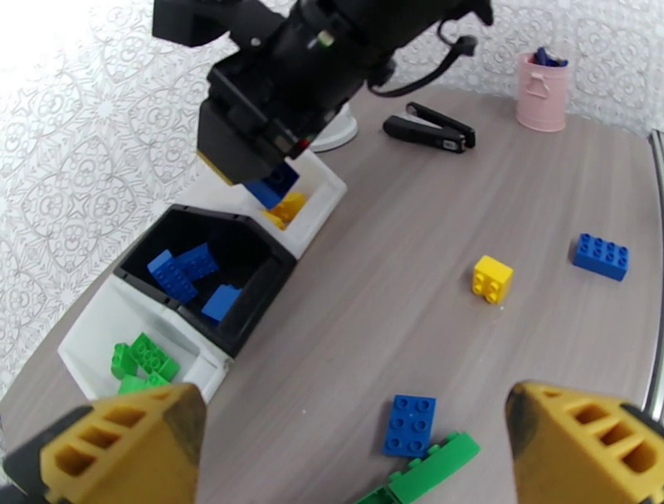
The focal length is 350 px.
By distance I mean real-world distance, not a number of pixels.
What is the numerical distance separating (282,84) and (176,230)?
30.0 centimetres

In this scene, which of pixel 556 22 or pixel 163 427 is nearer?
pixel 163 427

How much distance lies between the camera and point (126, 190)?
1.626 feet

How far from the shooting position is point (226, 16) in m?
0.158

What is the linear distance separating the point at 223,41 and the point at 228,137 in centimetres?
51.1

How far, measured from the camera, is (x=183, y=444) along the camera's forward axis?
0.246 ft

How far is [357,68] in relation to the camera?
152mm

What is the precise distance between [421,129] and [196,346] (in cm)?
41.8

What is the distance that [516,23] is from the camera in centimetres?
51.9

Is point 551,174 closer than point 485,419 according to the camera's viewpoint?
No

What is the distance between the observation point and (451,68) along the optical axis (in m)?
0.690

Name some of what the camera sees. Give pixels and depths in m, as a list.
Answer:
- blue lego [410,425]: 0.220 m
- yellow lego [492,278]: 0.281 m

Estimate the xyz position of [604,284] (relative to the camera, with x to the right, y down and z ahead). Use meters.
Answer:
(0.259, 0.044, 0.273)

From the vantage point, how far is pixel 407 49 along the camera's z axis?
725mm

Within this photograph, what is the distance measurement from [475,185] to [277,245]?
25.5 cm

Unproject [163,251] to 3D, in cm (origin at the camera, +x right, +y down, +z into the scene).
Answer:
(-22.6, 1.3, 37.8)

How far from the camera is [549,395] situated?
7.5cm

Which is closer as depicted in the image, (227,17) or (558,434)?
(558,434)
